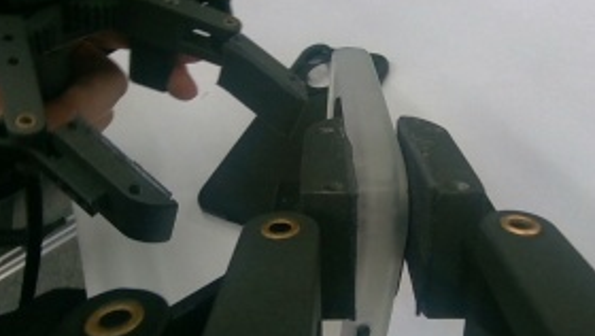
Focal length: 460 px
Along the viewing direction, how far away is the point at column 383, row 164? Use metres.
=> Approx. 0.090 metres.
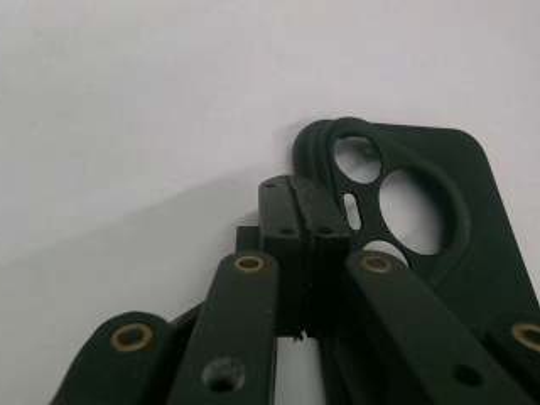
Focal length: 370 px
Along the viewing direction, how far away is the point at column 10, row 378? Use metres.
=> Approx. 0.079 metres.
